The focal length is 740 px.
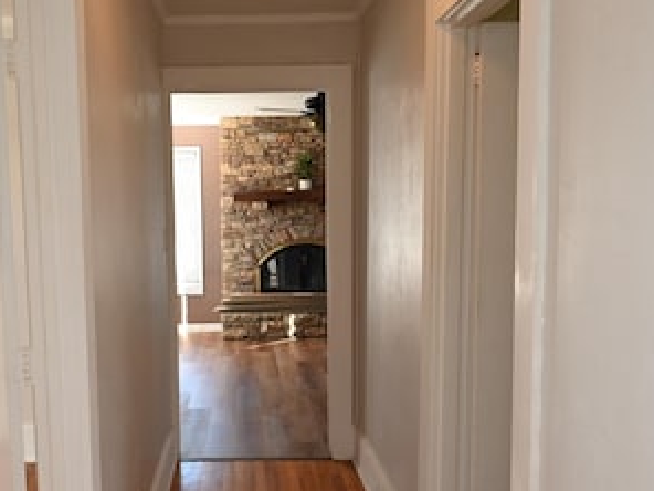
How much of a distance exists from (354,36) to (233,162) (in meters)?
4.82

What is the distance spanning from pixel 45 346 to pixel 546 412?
114 cm

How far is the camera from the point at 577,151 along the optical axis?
1.45m

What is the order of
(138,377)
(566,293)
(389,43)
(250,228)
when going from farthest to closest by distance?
(250,228)
(389,43)
(138,377)
(566,293)

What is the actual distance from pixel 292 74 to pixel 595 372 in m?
3.03

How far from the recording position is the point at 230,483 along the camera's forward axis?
12.6 feet

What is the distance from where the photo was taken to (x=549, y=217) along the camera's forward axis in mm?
1580

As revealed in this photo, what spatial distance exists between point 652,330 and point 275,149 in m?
7.81

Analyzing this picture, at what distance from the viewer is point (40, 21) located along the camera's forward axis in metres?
1.69

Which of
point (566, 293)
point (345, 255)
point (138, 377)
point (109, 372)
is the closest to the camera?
point (566, 293)

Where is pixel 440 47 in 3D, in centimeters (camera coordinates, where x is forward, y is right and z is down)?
(244, 35, -62)

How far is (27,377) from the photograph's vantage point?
173cm

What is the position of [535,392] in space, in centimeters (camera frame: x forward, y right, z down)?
(159, 43, 31)

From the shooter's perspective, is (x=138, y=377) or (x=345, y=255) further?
(x=345, y=255)

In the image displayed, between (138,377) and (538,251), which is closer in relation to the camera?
(538,251)

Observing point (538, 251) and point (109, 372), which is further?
point (109, 372)

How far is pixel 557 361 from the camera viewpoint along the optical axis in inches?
60.2

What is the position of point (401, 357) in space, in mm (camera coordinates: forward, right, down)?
(3057, 292, 459)

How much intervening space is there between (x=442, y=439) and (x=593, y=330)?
1.22 metres

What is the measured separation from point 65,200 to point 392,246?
1.75 meters

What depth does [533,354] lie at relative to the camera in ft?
5.25

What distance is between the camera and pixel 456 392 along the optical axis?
97.9 inches

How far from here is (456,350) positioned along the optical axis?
247 cm
